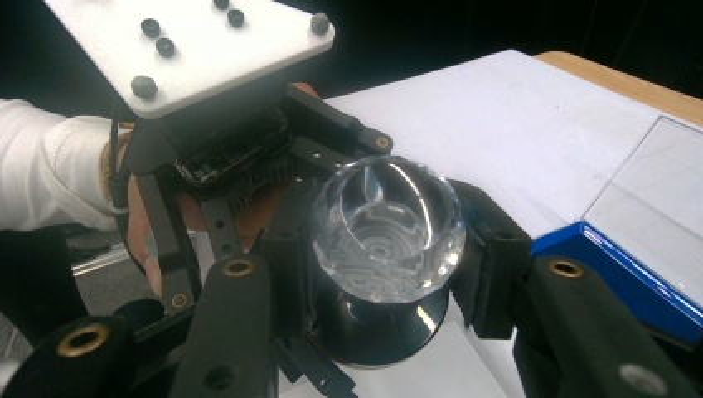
**How far off is the surface at (x=224, y=103) from whoever took this picture?
A: 0.132 m B: 0.406 m C: 0.076 m D: 0.232 m**
A: 0.132 m

**How far off is the surface at (x=672, y=183) from whoever took this picture?
A: 0.143 m B: 0.309 m**
B: 0.309 m

**How far off is the surface at (x=247, y=208) from whoever took this picture?
A: 0.041 m B: 0.081 m C: 0.306 m D: 0.157 m**
D: 0.157 m

**How far off is the surface at (x=431, y=309) from whoever took this picture?
A: 0.061 m B: 0.098 m**
B: 0.098 m

